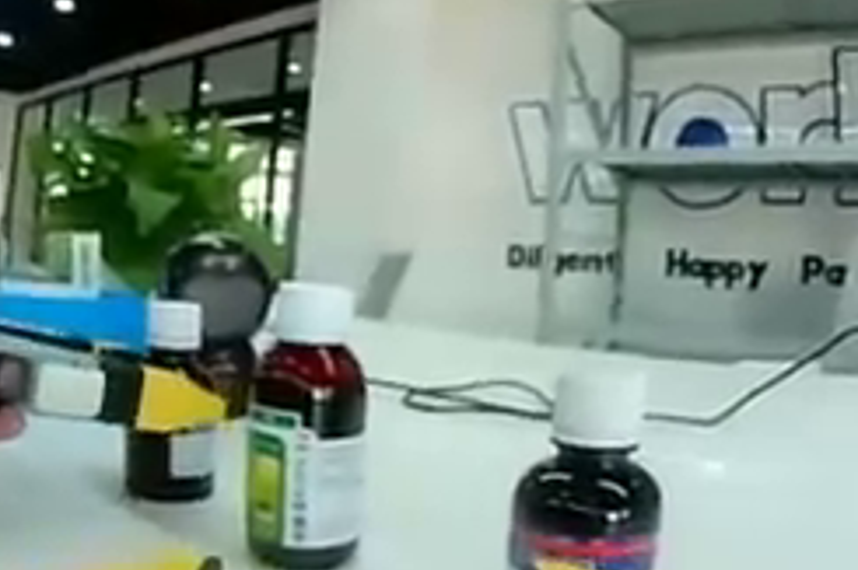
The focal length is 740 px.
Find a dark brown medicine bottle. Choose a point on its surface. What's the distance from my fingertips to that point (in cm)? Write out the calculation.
Where the fingertips would meet: pixel (459, 518), depth ~ 12.8 cm
Dark brown medicine bottle: pixel (309, 393), depth ~ 27.6 cm
Forward = object depth - fingertip depth = 27.6 - 12.8 = 14.8 cm
Right of the fingertips ~ -4.5 cm
Down from the fingertips ~ 1.2 cm
Total distance = sqrt(forward**2 + right**2 + down**2) = sqrt(14.8**2 + (-4.5)**2 + 1.2**2) = 15.5 cm
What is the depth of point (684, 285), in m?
2.630
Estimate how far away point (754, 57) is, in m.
2.515
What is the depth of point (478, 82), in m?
3.345
